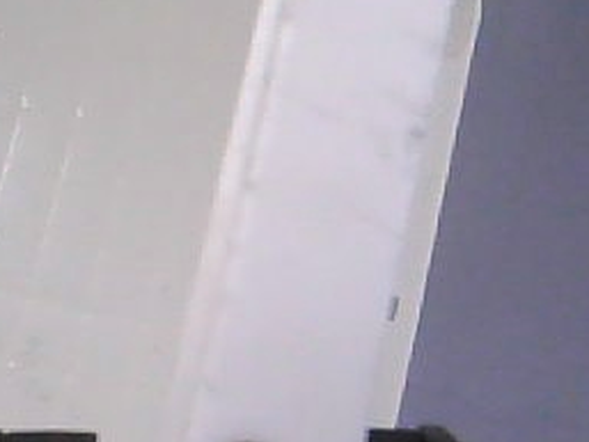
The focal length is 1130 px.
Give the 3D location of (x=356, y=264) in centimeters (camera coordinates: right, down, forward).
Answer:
(0.5, 0.3, 8.9)

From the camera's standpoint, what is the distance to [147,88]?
32.6 centimetres

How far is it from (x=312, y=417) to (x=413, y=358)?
1.737 ft

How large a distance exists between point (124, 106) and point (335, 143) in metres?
0.239

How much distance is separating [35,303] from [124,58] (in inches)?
2.92

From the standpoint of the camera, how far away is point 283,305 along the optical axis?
8.7cm

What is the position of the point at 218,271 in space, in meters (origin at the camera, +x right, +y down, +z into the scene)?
(-0.006, 0.004, 0.088)

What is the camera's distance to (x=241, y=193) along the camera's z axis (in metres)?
0.089

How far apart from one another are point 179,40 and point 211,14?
12mm

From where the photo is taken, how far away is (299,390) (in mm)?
86

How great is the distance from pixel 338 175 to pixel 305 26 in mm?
13

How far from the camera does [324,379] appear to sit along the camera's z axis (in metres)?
0.086

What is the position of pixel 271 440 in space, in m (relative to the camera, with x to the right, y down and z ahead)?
(-0.002, 0.016, 0.085)

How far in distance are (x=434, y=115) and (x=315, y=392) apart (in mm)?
25

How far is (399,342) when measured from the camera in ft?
1.906

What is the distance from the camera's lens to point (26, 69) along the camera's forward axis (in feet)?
1.042

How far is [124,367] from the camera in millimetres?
316

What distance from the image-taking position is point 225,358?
85mm
